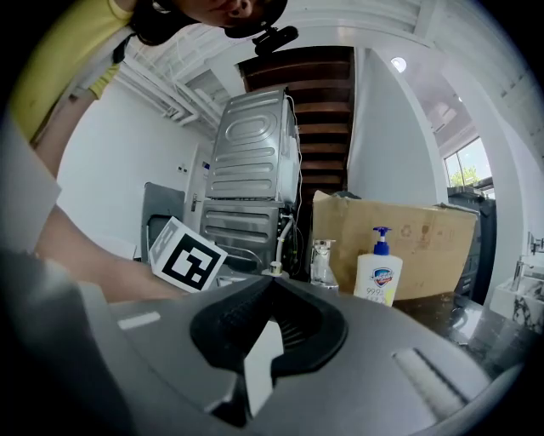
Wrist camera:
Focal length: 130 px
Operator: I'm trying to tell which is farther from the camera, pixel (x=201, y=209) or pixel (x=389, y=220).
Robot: pixel (x=201, y=209)
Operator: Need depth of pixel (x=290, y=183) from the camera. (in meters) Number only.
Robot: 0.67
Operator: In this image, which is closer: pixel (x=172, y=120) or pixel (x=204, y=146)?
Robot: pixel (x=172, y=120)
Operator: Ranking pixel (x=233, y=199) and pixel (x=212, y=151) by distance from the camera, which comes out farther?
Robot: pixel (x=212, y=151)
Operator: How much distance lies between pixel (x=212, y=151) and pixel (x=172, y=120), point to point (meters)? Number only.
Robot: 1.01
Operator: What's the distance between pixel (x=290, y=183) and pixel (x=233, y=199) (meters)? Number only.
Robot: 0.32
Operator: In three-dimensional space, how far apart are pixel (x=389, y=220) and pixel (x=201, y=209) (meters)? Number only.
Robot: 2.75
